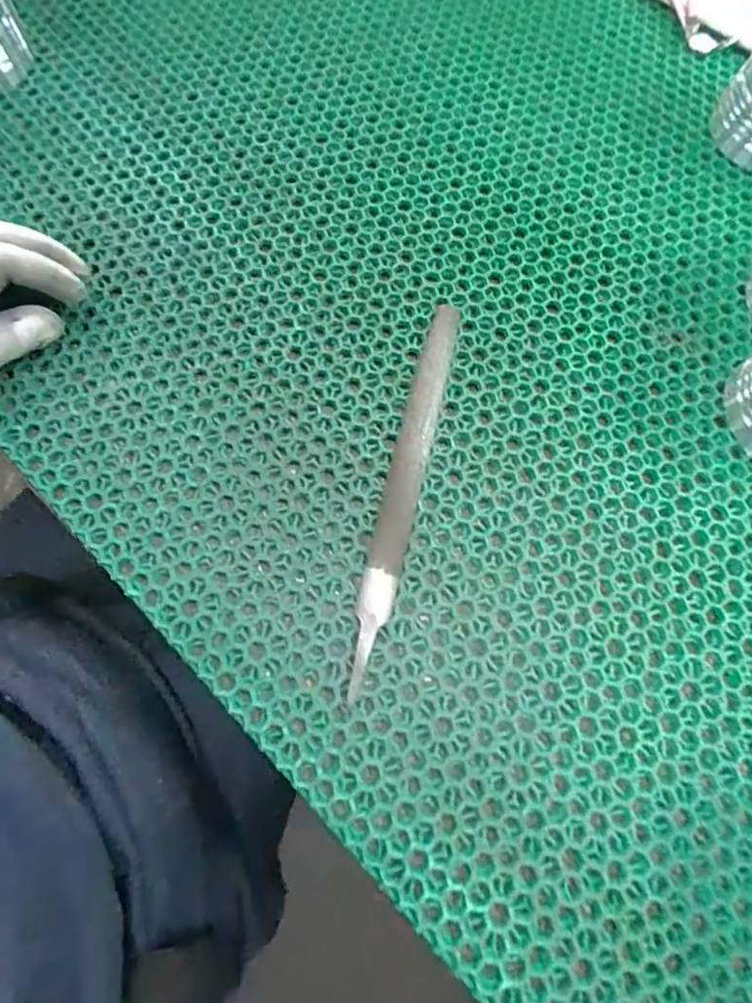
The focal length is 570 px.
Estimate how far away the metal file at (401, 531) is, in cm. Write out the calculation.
Endpoints: (446, 305), (349, 707)
True size ~ 24.1 cm
Size in pixels = sqrt((446 - 349)**2 + (707 - 305)**2) = 414 px
Depth = focal length * true size / size in pixels = 570 * 24.1 / 414 = 33.2 cm
